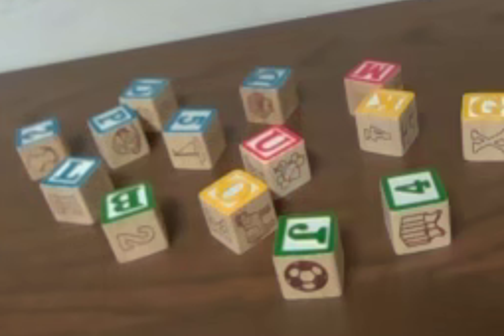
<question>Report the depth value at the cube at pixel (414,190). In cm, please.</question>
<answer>Somewhere near 33.1cm.</answer>
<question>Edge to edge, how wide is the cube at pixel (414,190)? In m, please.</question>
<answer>My estimate is 0.033m.</answer>
